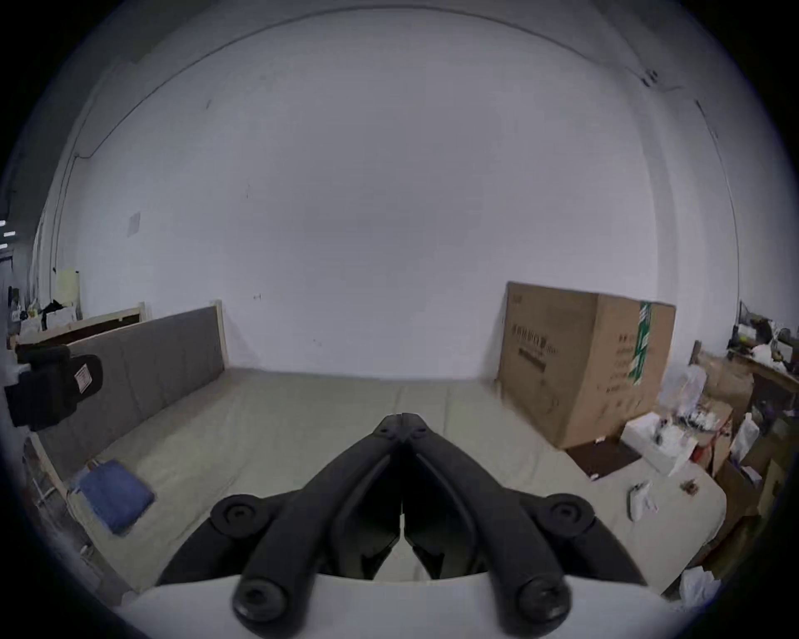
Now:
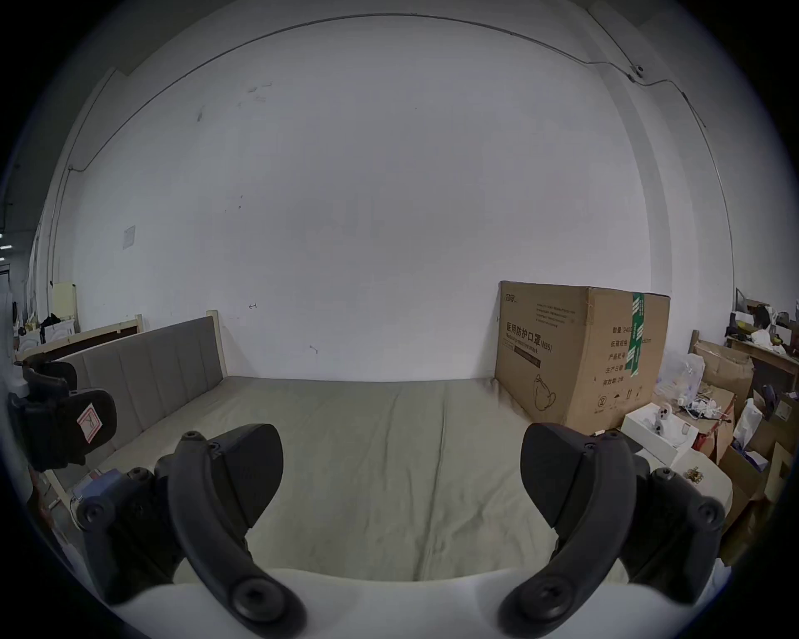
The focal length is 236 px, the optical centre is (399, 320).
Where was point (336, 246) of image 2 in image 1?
[344, 241]
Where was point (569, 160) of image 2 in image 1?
[581, 164]
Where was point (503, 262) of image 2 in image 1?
[512, 264]
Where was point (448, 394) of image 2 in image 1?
[451, 393]
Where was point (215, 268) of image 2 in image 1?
[221, 258]
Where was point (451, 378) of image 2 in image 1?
[454, 378]
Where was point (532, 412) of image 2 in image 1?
[535, 416]
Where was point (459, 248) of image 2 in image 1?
[468, 247]
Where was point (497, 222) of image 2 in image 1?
[507, 223]
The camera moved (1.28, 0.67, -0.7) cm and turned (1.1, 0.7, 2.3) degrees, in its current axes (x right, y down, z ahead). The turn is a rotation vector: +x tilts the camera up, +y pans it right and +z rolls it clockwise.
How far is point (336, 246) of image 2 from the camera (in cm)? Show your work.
In image 1: (344, 241)
Lens distortion: small
Corrected for the turn = (344, 241) rotated by (-1.1, -0.7, -2.3) degrees = (338, 248)
Shift in x = 338 - 336 = 2 px, too small to triangulate
Depth: about 104.7 cm
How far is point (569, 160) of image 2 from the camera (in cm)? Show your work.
In image 1: (581, 164)
Lens distortion: too large to triangulate
Depth: about 95.5 cm
